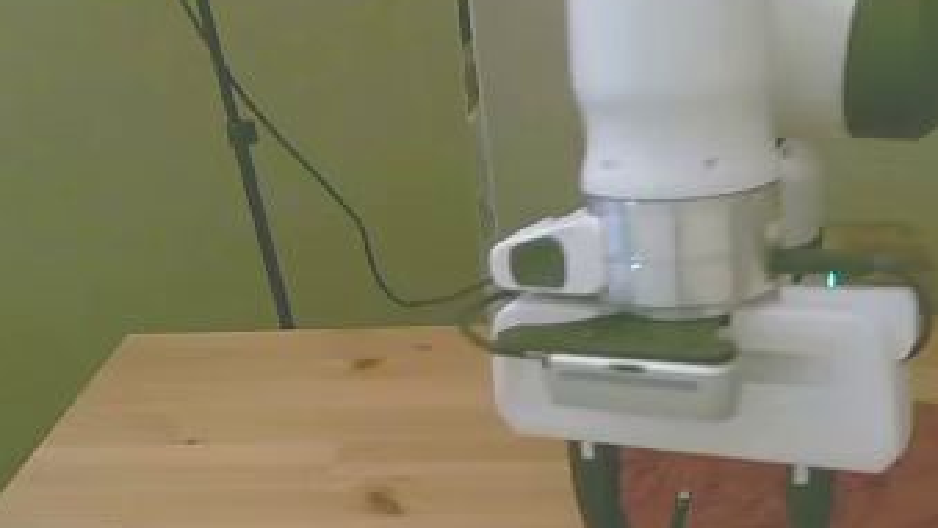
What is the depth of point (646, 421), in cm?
51.6
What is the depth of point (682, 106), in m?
0.43
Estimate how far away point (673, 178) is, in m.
0.44
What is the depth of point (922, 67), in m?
0.48
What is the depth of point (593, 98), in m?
0.44
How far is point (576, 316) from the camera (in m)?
0.50
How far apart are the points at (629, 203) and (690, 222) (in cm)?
2.6
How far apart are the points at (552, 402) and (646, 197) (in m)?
0.12
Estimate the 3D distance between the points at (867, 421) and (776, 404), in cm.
4.1
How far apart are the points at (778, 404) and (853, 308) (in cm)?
5.6
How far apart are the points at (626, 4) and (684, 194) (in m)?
0.08
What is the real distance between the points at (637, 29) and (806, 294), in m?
0.13
